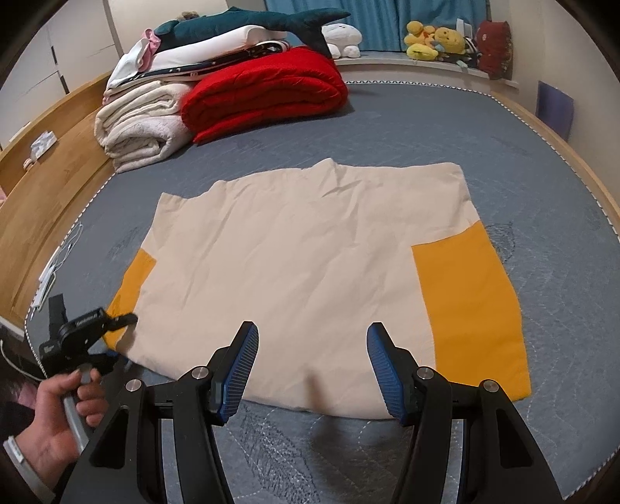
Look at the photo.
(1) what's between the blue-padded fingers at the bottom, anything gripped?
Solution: nothing gripped
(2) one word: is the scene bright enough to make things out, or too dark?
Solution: Bright
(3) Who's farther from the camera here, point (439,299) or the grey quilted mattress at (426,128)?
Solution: Between point (439,299) and the grey quilted mattress at (426,128), the more distant from the lens is the grey quilted mattress at (426,128).
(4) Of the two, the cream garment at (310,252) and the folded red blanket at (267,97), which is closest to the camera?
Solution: In this photo, of the cream garment at (310,252) and the folded red blanket at (267,97), the one closer to the camera is the cream garment.
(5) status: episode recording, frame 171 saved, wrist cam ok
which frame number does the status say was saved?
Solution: Frame 171 was saved.
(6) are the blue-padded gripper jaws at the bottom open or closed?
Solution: The blue-padded jaws are open.
